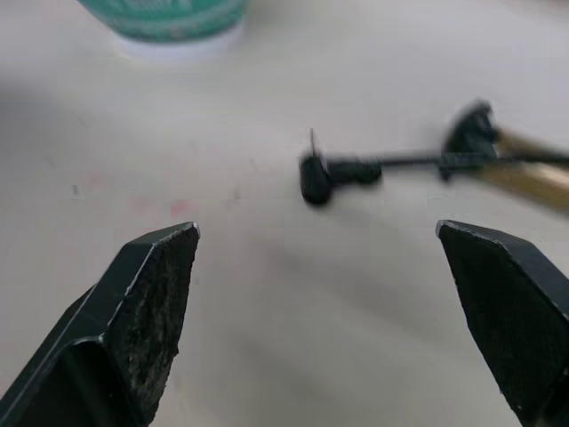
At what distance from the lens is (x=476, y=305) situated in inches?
3.28

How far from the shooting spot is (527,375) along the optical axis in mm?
65

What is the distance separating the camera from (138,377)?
64 mm

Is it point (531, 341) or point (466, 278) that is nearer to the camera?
point (531, 341)

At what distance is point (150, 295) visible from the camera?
0.225ft

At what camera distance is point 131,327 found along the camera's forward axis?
6.2 centimetres

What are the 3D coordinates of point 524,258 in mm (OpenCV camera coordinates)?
(49, 10, 69)

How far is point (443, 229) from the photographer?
10.0 centimetres

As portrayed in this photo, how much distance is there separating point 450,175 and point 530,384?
0.15 m

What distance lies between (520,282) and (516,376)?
2.0cm

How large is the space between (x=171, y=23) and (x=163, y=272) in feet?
0.80

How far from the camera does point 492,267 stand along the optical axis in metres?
0.08

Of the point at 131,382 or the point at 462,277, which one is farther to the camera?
the point at 462,277

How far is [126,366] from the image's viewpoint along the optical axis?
0.06 metres

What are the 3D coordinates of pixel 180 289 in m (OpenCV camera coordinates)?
(-0.026, 0.020, 0.086)

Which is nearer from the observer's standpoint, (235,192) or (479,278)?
(479,278)

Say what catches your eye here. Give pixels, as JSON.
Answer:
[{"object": "needle", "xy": [312, 140]}]

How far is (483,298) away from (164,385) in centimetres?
7.5
